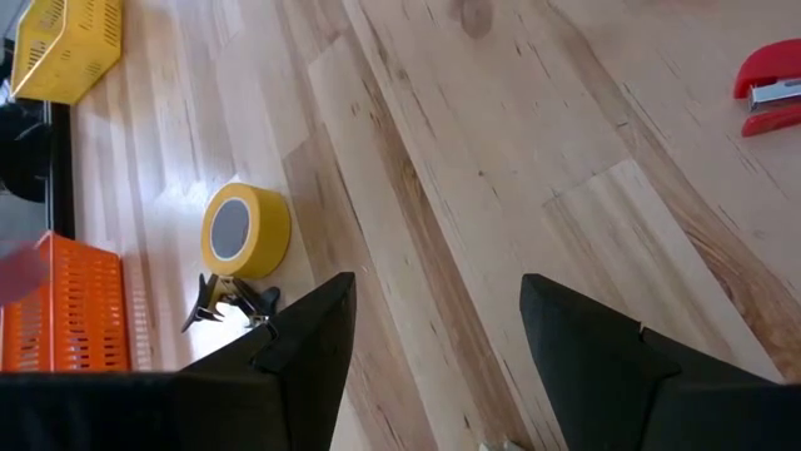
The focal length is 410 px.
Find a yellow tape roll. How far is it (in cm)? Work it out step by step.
Pixel: (245, 221)
Opposite edges: (240, 277), (252, 187)
Apparent size = sqrt((252 - 240)^2 + (277 - 187)^2) = 91 px
True size ≈ 5.7 cm
Distance = focal length * true size / apparent size = 410 * 5.7 / 91 = 25.7 cm
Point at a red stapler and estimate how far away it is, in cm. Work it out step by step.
Pixel: (769, 77)
Opposite edges: (767, 46), (767, 132)
Apparent size = 132 - 46 = 86 px
True size ≈ 2.8 cm
Distance = focal length * true size / apparent size = 410 * 2.8 / 86 = 13.3 cm
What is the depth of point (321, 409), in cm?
7.8
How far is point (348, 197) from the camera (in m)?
0.242
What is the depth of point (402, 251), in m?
0.216
